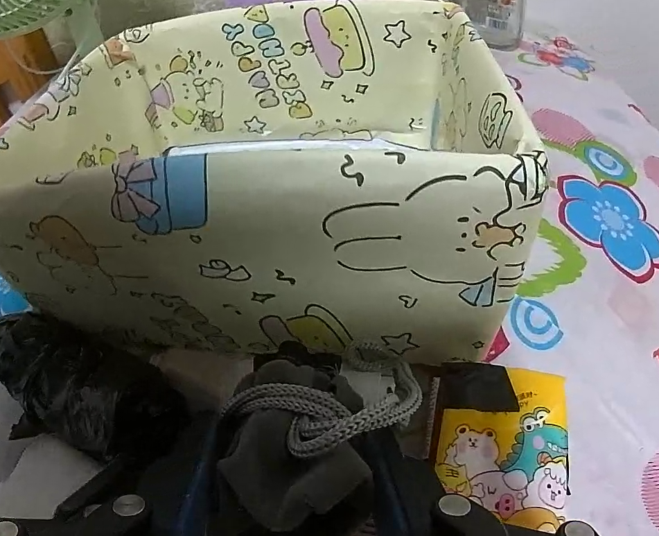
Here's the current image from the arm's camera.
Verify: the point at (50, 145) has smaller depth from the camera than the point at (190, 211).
no
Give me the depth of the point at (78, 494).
96mm
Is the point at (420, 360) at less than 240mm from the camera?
yes
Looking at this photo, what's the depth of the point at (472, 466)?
116mm
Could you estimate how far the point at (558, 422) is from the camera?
120mm
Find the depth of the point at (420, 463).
90mm
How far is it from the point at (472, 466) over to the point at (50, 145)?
211mm
